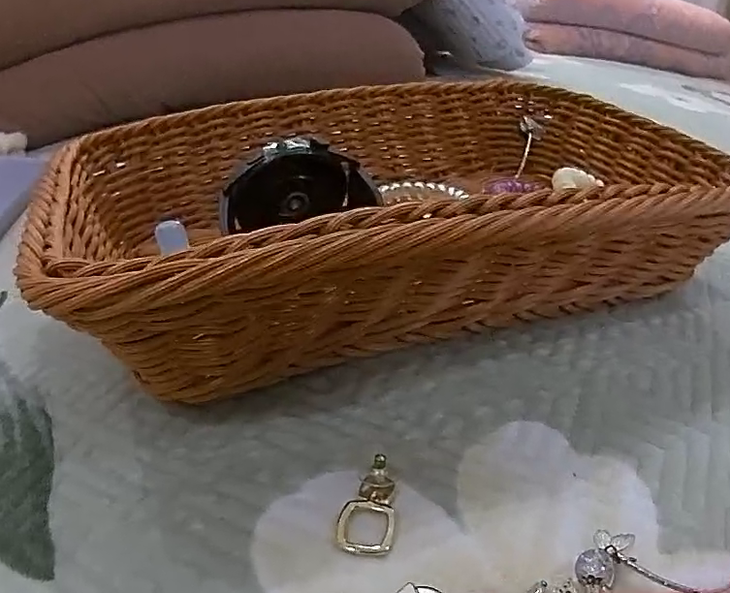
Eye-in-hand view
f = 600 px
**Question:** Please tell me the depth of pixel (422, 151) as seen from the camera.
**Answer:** 333 mm

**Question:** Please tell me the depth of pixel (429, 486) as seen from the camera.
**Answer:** 156 mm

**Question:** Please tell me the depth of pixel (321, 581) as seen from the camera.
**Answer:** 130 mm

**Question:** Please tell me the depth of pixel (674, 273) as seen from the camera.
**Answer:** 235 mm

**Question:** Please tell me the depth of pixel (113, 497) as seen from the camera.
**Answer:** 155 mm

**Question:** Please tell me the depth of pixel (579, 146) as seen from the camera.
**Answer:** 326 mm

